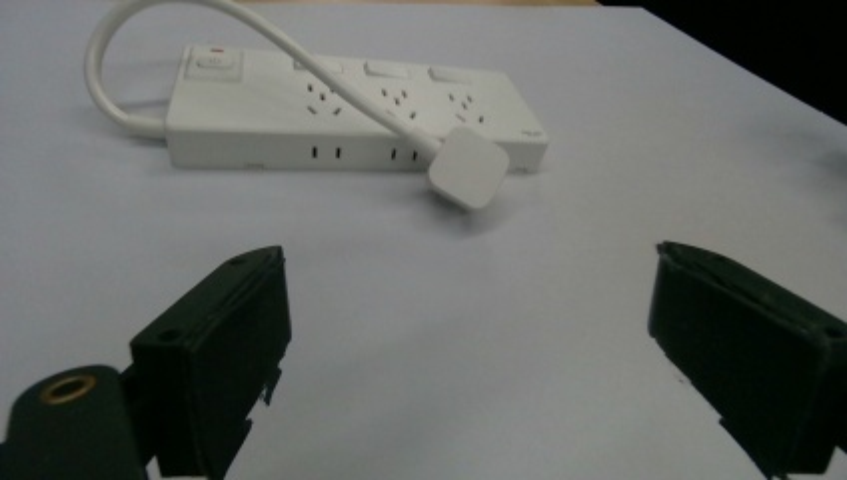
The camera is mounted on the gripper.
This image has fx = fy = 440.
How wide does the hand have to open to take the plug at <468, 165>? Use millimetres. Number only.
35

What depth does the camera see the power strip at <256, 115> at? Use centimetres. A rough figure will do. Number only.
23

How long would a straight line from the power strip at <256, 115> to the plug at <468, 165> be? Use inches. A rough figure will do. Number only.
4

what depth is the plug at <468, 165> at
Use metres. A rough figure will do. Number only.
0.22

